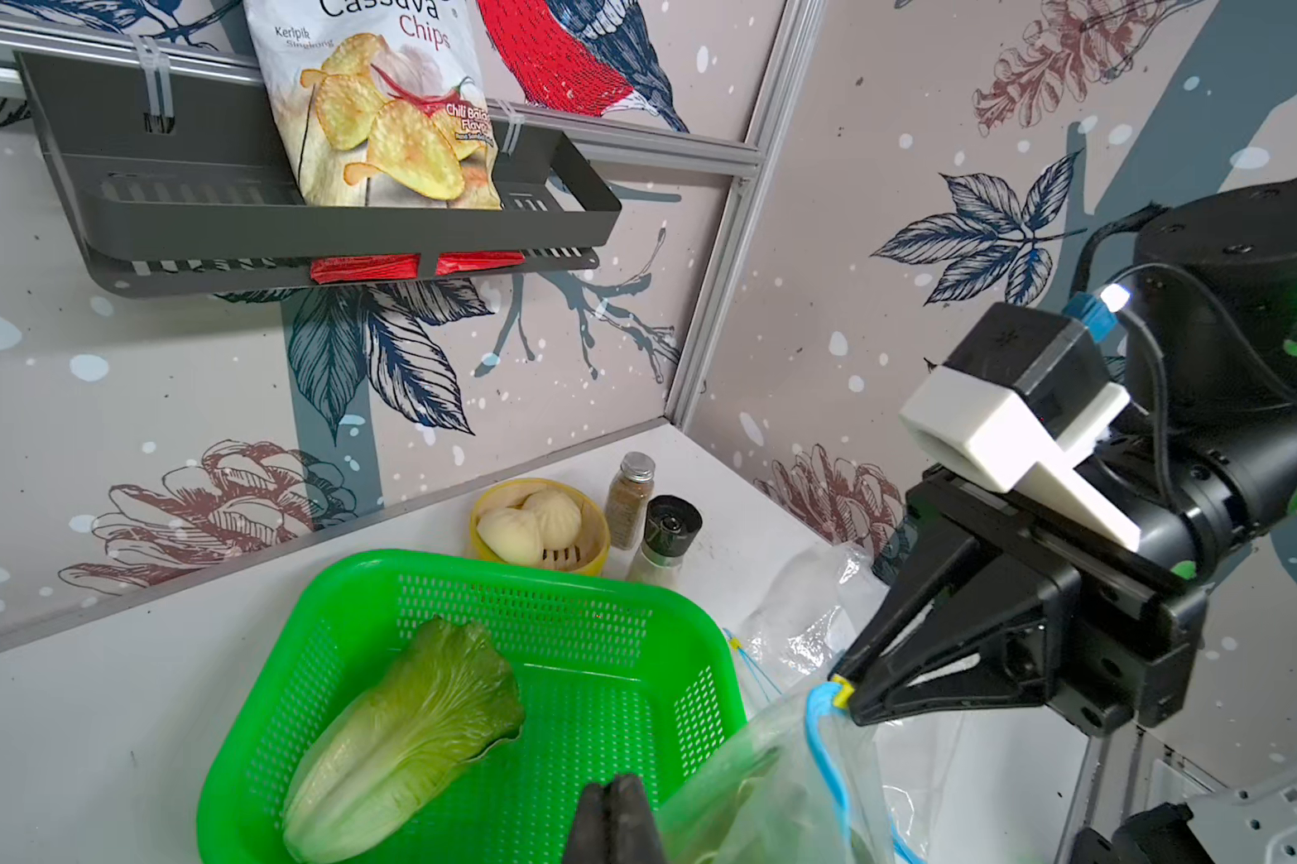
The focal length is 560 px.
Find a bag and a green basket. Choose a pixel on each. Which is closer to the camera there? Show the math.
Bag: pixel (372, 67), depth: about 38.3 cm
Green basket: pixel (620, 660), depth: about 57.3 cm
Depths: 38.3 < 57.3
Closer: bag
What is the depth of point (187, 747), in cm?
44.6
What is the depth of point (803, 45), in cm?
74.9
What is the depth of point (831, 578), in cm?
74.1
